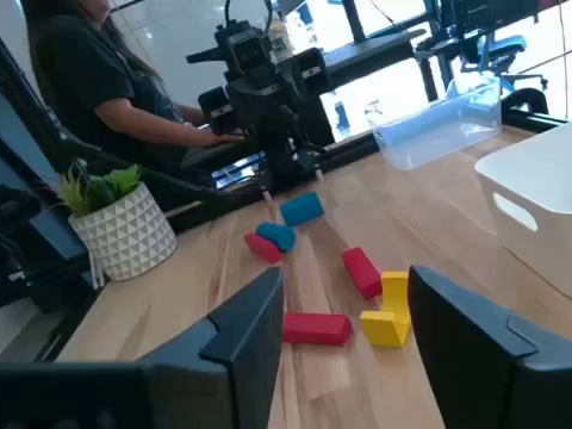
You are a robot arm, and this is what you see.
How far is the spot at (403, 193) from me, looking through this camera?
A) 11.4 centimeters B) 24.8 centimeters C) 53.8 centimeters D) 5.2 centimeters
Answer: C) 53.8 centimeters
Along the viewing direction, how far away is the spot at (339, 79)?
A) 73.3 centimeters B) 115.4 centimeters
Answer: B) 115.4 centimeters
Tell me the distance between the spot at (429, 259) and the spot at (348, 147).
A) 179.3 centimeters B) 87.9 centimeters C) 43.1 centimeters D) 21.1 centimeters
Answer: C) 43.1 centimeters
Between the spot at (453, 209) and the spot at (403, 193), how far is it?
A) 74.8 centimeters B) 19.4 centimeters C) 9.9 centimeters D) 38.1 centimeters
Answer: C) 9.9 centimeters
If you stretched a string from the spot at (339, 79) straight to the spot at (188, 43), how long would it be?
A) 210.4 centimeters B) 396.2 centimeters
Answer: A) 210.4 centimeters
Which of the spot at (453, 209) and the spot at (429, 259) is at the front, depth-wise?
A) the spot at (453, 209) B) the spot at (429, 259)
Answer: B) the spot at (429, 259)
Taking the spot at (423, 261) as the reference, how far behind it is the spot at (188, 43) in depth?
A) 249.2 centimeters B) 540.6 centimeters
Answer: A) 249.2 centimeters
